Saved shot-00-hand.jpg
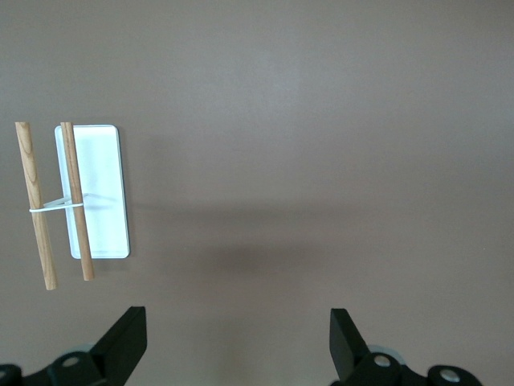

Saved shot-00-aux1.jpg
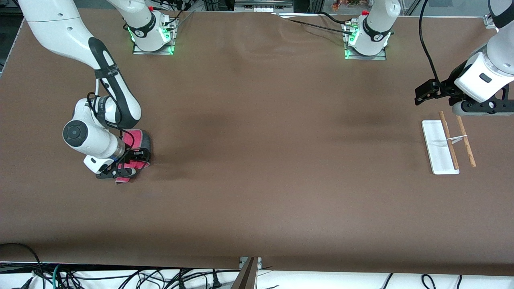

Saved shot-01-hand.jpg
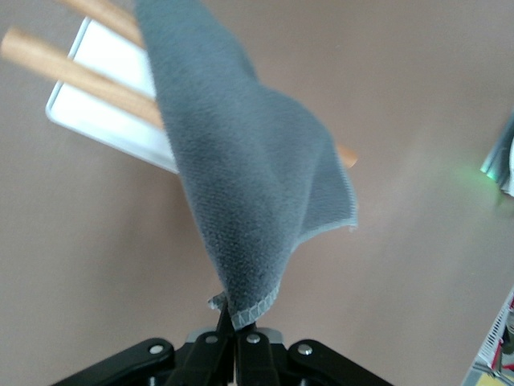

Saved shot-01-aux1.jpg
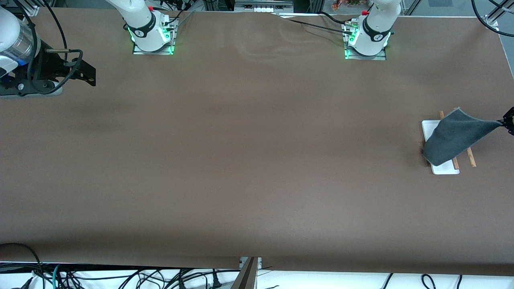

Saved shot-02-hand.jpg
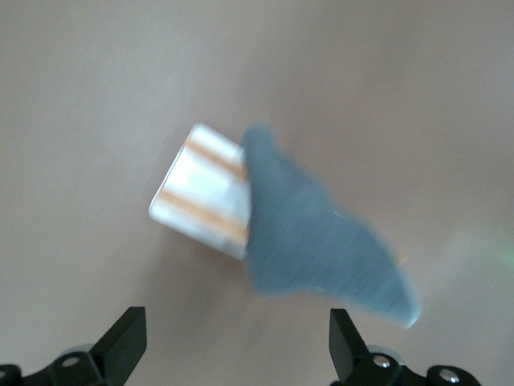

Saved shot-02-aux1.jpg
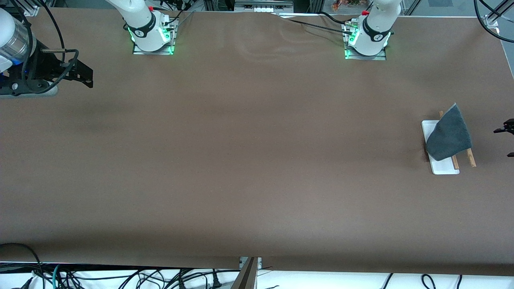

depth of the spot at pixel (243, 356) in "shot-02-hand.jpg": 376 mm
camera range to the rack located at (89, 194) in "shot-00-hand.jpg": 552 mm
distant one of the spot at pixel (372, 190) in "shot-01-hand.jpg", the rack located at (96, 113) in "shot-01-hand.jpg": The spot at pixel (372, 190) in "shot-01-hand.jpg"
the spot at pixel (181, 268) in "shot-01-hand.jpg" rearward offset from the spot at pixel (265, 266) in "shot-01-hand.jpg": 203 mm
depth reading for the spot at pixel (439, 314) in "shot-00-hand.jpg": 596 mm
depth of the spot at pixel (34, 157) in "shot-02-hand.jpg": 299 mm
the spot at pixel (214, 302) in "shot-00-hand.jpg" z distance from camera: 594 mm
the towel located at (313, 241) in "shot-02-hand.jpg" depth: 296 mm
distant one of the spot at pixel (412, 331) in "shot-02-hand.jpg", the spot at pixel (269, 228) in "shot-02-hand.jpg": The spot at pixel (412, 331) in "shot-02-hand.jpg"
